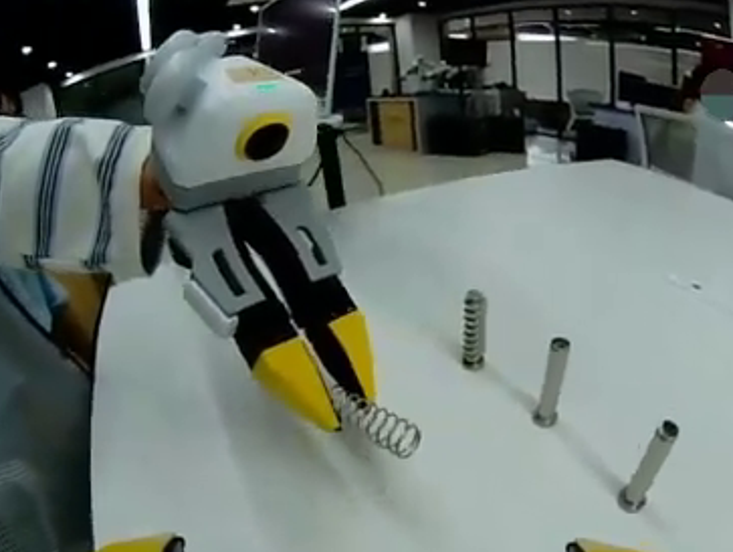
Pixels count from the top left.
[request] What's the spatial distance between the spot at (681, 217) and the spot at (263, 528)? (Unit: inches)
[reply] About 30.0 in apart.
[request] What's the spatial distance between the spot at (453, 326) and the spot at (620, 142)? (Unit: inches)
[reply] About 176.9 in apart.
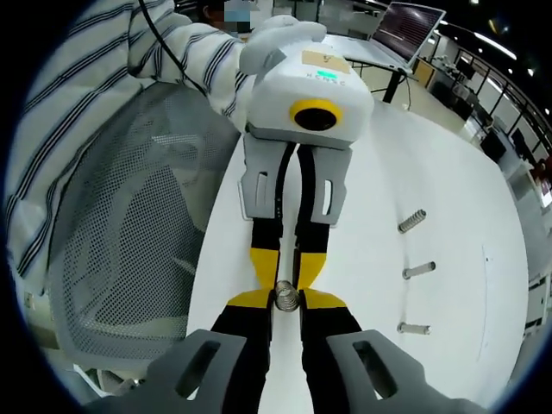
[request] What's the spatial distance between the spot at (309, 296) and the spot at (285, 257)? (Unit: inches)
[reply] About 4.9 in apart.
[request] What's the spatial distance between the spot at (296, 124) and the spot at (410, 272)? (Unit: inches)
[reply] About 9.3 in apart.
